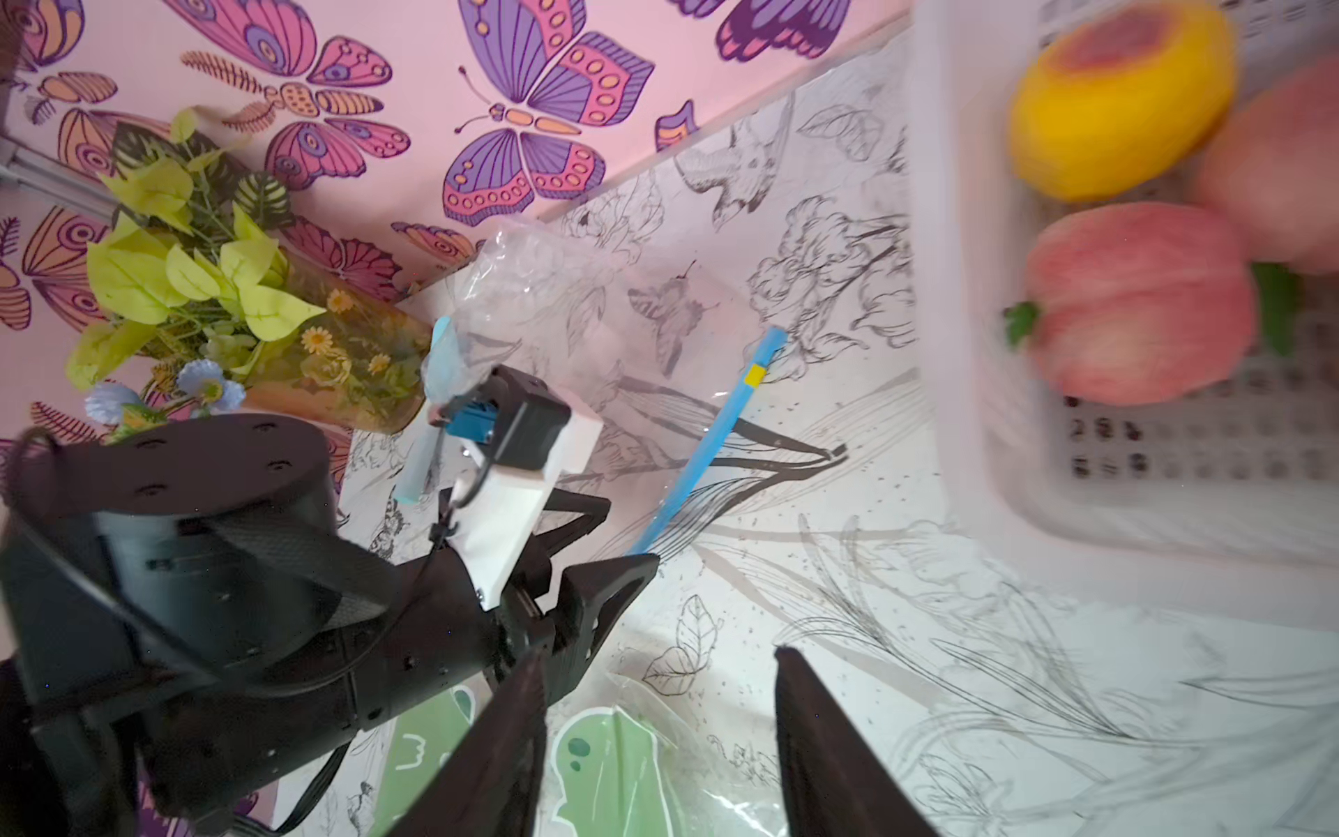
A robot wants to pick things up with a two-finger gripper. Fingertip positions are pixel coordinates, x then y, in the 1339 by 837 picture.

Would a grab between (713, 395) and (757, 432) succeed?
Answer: Yes

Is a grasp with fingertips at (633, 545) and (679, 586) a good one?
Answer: No

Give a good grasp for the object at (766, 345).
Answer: [[706, 421], [739, 447]]

